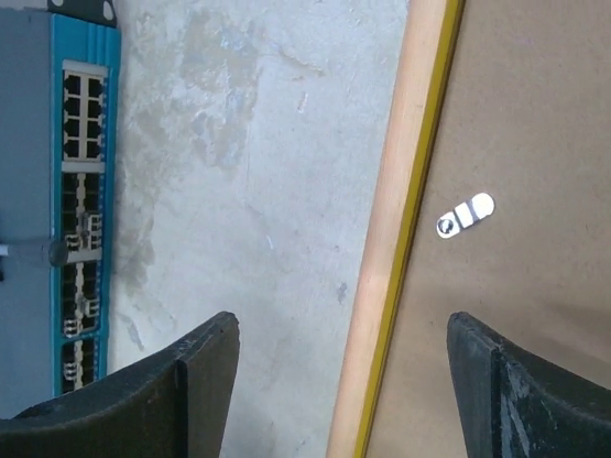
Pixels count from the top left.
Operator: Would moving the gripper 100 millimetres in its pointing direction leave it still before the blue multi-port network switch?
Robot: yes
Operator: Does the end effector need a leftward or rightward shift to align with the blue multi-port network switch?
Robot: left
